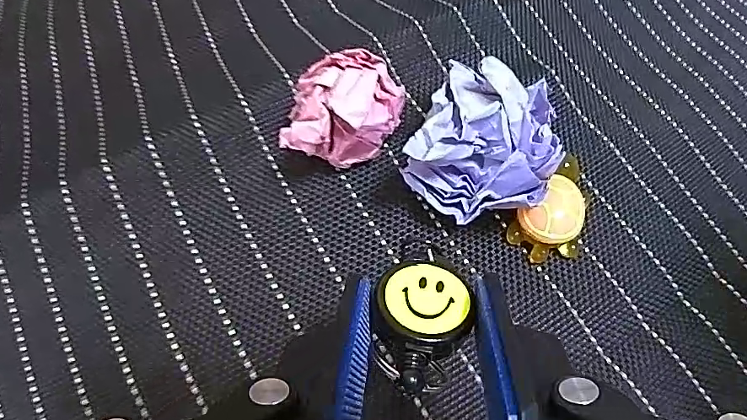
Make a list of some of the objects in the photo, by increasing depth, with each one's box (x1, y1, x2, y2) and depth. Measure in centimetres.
1. purple crumpled paper: [401, 57, 564, 225]; 16.3 cm
2. pink crumpled paper: [279, 48, 406, 169]; 16.5 cm
3. orange turtle toy: [506, 155, 588, 265]; 17.3 cm

